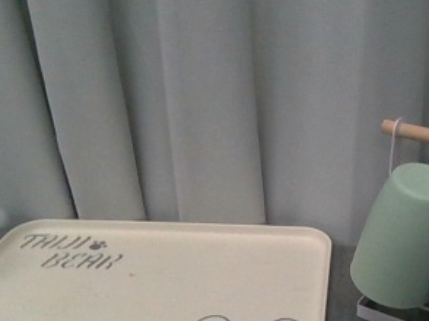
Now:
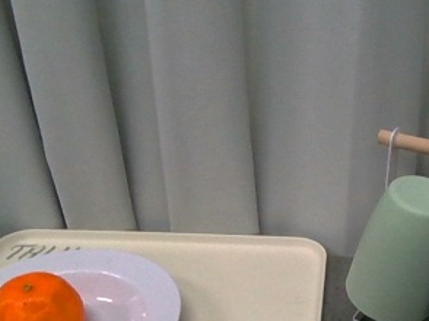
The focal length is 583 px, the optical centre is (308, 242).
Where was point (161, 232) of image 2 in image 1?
[170, 222]
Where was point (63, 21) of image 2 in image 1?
[76, 15]
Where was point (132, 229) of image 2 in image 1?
[141, 219]
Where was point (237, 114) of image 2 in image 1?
[244, 105]
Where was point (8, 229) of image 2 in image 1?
[20, 219]
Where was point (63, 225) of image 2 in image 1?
[74, 214]
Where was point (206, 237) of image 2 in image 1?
[214, 226]
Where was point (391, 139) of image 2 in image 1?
[394, 128]
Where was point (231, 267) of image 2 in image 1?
[238, 255]
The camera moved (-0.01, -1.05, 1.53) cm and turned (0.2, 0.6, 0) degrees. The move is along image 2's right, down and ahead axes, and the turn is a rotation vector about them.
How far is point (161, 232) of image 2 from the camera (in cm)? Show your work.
In image 1: (170, 222)
Lens distortion: small
With the camera's turn undone = (170, 222) rotated by (-0.2, -0.6, 0) degrees = (164, 224)
Disparity in y = 224 − 232 = -8 px, too small to triangulate
Depth by eye ≈ 68.7 cm
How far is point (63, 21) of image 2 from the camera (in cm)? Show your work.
In image 1: (76, 15)
Lens distortion: small
With the camera's turn undone = (76, 15) rotated by (-0.2, -0.6, 0) degrees = (69, 16)
Disparity in x = 69 − 63 = 6 px, too small to triangulate
Depth by eye ≈ 54.5 cm
